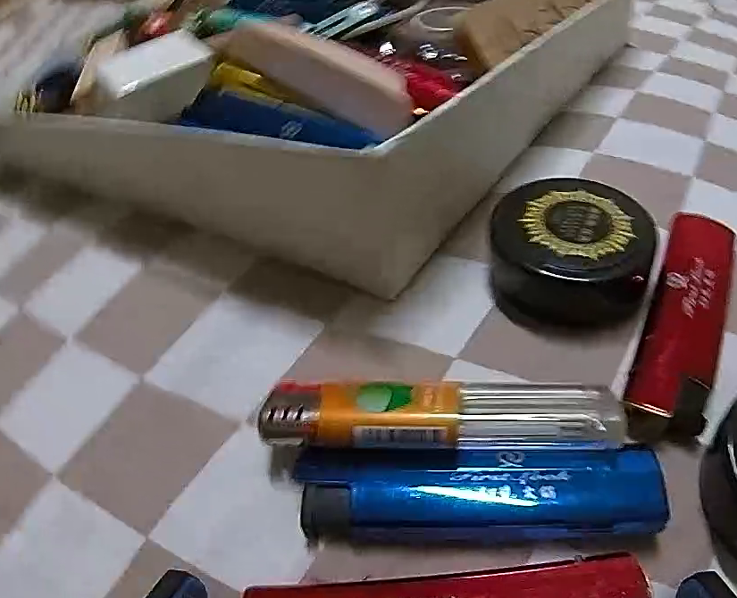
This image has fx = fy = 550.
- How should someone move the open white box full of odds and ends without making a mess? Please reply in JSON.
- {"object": "open white box", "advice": "Hold it by opposite sides and keep it level so the loose items don't spill out"}
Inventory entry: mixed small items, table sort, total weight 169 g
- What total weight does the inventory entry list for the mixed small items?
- 169 g
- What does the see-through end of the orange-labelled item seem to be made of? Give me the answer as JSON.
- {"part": "see-through end", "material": "clear plastic"}
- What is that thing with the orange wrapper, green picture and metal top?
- A disposable lighter
- Judge whether the blue lighter at column 484, row 498 lies more than 6 cm away from the camera. Return JSON.
- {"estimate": true}
- So which is further, the point at column 292, row 582 or the container at column 261, row 190? Return JSON.
- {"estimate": "container at column 261, row 190"}
